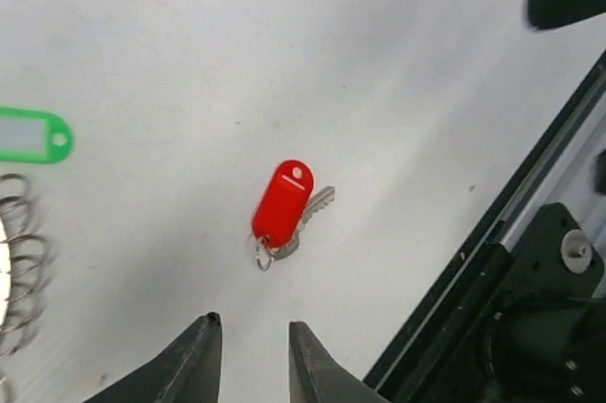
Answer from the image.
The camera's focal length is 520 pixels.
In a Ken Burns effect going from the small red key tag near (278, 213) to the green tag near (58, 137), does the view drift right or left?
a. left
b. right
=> a. left
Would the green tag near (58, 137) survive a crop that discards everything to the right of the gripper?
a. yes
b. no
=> a. yes
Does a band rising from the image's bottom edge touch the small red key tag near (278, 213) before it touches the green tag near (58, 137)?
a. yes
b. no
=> a. yes
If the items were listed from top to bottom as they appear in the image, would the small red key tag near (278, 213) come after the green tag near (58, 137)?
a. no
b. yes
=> b. yes
